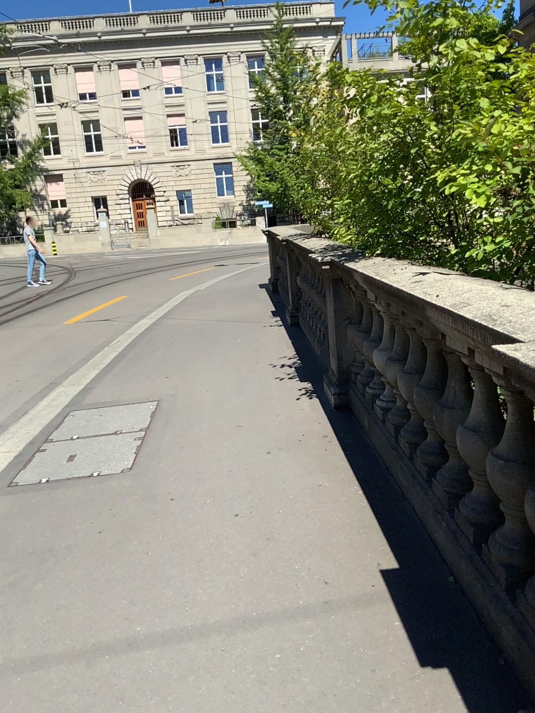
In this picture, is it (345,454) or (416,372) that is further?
(345,454)

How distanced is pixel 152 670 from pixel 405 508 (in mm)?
1323

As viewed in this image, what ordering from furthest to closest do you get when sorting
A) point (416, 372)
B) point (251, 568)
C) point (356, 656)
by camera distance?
point (416, 372) > point (251, 568) > point (356, 656)

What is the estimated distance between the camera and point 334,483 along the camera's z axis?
3.12 metres

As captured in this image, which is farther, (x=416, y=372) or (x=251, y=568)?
(x=416, y=372)

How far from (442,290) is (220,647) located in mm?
1421

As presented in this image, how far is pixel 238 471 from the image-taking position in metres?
3.37

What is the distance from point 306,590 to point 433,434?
805 mm

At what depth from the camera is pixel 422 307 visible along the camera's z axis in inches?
88.5

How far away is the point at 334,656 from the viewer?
6.27 feet

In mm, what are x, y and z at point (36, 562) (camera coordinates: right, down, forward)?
(-1003, 895, 2634)

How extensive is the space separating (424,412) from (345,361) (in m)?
1.62

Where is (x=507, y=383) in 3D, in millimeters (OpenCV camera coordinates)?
(652, 75, 1644)

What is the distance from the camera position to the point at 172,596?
7.53 feet

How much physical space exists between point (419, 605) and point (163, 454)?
199cm

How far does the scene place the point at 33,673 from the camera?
199 cm

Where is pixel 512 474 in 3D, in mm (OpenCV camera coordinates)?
(729, 351, 1797)

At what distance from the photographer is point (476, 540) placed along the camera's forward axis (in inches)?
82.9

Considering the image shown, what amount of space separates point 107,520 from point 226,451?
0.91 metres

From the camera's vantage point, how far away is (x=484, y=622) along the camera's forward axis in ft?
6.41

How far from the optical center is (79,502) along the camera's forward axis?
3.17 meters

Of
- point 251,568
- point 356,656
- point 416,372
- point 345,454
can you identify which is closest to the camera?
point 356,656
